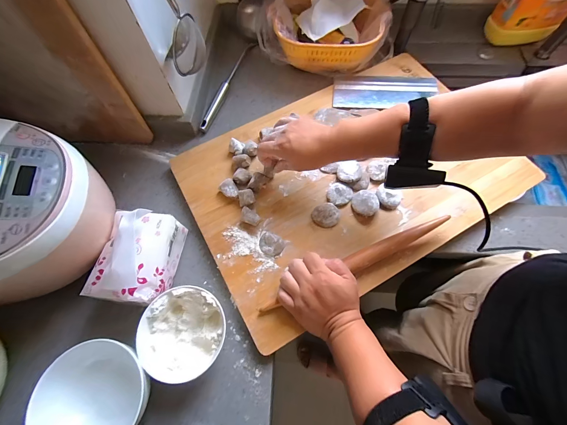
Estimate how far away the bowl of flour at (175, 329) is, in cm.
36.7
